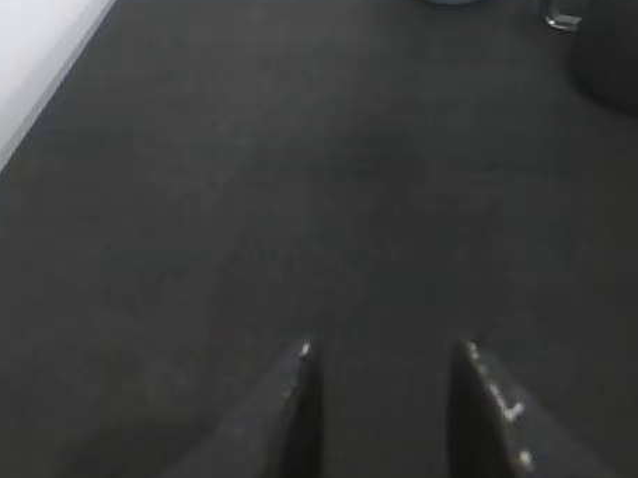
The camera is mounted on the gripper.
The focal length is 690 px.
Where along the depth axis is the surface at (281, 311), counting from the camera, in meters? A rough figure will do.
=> The surface at (281, 311) sits about 0.33 m away.
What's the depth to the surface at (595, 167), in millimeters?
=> The camera is 380 mm from the surface at (595, 167).
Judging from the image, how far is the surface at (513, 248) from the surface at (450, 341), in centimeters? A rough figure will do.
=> roughly 6 cm
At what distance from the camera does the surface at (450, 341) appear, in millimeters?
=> Close to 314 mm.
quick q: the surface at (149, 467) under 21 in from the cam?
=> Yes
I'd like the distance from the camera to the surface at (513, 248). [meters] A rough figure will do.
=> It's about 0.35 m away.
